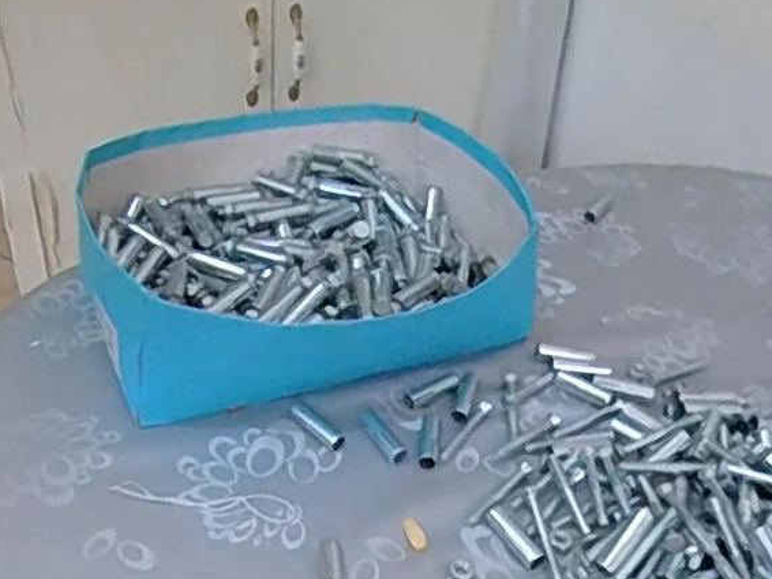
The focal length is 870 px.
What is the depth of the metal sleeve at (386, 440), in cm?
54.2
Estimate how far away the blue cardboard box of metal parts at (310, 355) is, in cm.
62.3
